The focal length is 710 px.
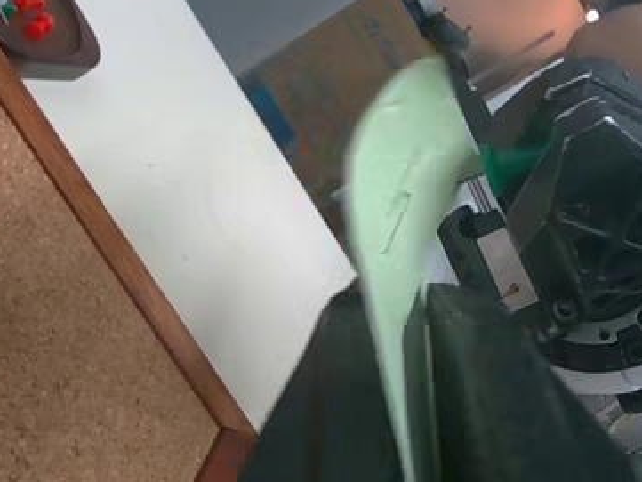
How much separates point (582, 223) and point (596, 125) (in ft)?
0.064

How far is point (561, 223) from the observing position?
0.139 meters

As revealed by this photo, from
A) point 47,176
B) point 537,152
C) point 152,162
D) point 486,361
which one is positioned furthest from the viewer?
point 152,162

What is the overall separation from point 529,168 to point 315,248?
17.65 inches

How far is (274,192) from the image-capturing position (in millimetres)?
557

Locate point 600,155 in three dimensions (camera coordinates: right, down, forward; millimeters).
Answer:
(55, -17, 134)

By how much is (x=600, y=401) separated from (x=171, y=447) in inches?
5.17

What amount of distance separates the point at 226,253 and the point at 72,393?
213mm

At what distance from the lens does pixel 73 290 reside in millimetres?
221

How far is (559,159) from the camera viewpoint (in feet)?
0.444

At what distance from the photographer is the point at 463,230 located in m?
0.159

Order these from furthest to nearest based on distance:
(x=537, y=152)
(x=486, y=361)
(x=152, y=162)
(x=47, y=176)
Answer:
1. (x=152, y=162)
2. (x=47, y=176)
3. (x=537, y=152)
4. (x=486, y=361)

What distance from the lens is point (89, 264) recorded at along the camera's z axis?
0.775ft

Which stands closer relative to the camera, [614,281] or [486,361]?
[486,361]

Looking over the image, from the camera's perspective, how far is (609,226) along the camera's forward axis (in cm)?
13.8

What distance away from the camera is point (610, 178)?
135 millimetres

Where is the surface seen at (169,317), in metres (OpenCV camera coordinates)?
(-0.055, 0.028, 0.260)

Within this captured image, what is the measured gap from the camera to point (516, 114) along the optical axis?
151 millimetres

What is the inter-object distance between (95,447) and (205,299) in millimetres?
159

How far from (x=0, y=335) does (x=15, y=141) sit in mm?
78

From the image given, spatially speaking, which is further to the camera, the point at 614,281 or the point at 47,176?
the point at 47,176

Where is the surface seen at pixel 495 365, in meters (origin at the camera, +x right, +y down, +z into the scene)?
(0.018, 0.013, 0.069)
